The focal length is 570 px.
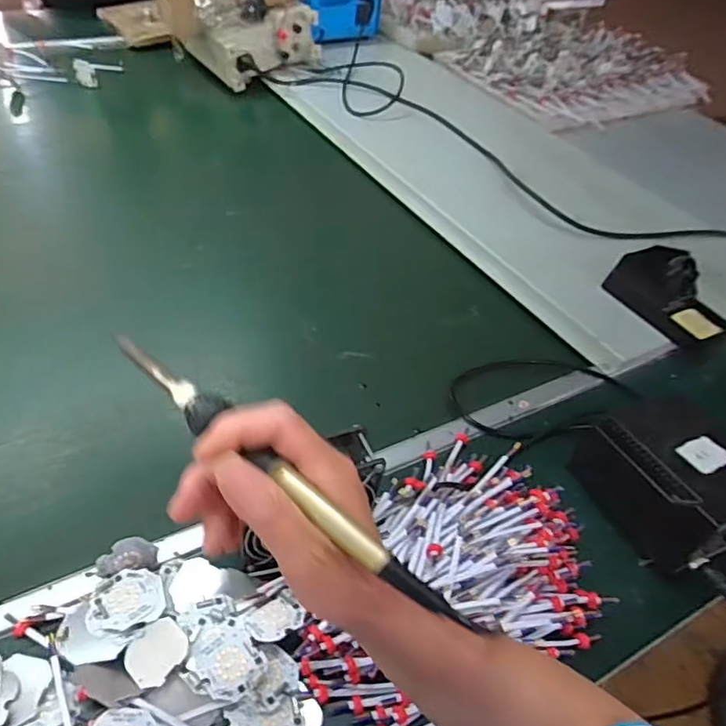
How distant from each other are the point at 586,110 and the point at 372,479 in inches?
44.94

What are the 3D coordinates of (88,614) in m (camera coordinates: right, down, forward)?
(-0.216, 0.199, 0.414)

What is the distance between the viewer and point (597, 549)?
0.592 m

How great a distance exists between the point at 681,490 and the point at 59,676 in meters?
0.532

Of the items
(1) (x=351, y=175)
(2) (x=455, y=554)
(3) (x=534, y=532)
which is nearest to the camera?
(2) (x=455, y=554)

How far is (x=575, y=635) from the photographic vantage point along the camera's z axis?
0.480 metres

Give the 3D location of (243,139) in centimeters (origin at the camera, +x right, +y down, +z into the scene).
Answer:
(-26.8, -48.5, 128.9)

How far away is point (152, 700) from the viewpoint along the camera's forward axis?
0.381 metres

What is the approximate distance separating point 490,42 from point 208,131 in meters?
0.683

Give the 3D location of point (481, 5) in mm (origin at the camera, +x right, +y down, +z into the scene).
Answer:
(303, -928, 1628)

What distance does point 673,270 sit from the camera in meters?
0.753

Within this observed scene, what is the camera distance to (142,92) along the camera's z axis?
1.444 m

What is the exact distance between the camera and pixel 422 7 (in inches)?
61.78

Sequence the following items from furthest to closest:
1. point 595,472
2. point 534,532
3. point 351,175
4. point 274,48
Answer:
point 274,48, point 351,175, point 595,472, point 534,532

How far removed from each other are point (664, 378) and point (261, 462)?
667mm

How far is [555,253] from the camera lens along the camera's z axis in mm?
907

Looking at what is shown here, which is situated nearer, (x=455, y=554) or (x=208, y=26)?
(x=455, y=554)

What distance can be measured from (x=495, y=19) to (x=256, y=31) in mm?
706

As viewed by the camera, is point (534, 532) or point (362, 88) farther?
point (362, 88)

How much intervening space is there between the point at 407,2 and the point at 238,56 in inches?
23.26

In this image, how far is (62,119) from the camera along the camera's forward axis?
1188 mm

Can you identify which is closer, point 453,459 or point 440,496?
point 440,496

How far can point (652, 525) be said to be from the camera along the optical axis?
54.3 cm
